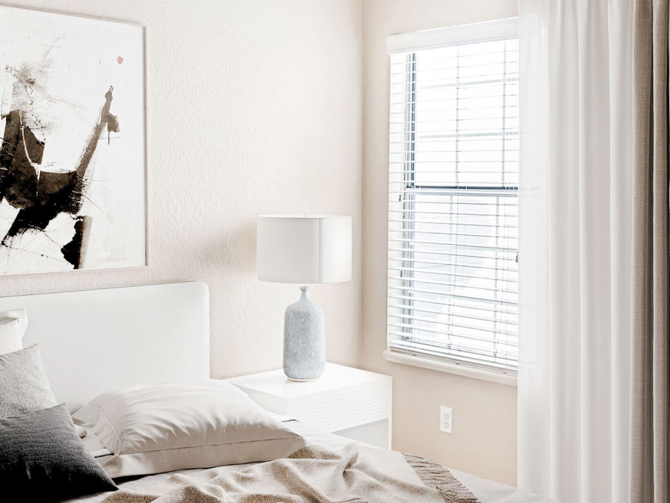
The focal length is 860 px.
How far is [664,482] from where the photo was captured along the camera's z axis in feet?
9.90

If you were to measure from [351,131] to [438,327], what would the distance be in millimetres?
1045

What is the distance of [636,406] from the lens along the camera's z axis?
10.1 feet

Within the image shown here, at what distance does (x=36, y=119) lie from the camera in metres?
3.17

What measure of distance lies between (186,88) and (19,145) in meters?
0.76

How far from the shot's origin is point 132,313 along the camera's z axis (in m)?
3.31

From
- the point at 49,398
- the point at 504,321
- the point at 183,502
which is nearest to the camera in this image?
the point at 183,502

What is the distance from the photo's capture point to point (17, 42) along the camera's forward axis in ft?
10.2

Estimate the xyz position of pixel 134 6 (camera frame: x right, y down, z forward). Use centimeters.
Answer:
(-78, -95, 343)

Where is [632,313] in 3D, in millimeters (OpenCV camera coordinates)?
(1078, 223, 3089)

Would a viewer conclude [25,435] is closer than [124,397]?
Yes

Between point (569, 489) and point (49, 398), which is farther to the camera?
point (569, 489)

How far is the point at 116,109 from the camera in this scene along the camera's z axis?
3387 millimetres

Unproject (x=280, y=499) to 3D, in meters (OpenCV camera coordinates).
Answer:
(-0.14, 0.64, 2.20)

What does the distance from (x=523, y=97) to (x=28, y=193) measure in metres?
1.95

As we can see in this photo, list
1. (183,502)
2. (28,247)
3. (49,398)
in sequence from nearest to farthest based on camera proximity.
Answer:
(183,502) < (49,398) < (28,247)

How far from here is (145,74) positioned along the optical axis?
3.46 metres

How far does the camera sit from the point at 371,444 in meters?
3.85

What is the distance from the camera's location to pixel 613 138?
10.5 feet

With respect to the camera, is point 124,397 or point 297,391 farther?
point 297,391

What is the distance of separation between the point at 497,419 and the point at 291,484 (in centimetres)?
172

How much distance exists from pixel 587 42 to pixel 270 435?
1.90 metres

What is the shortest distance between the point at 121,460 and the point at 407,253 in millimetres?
2045
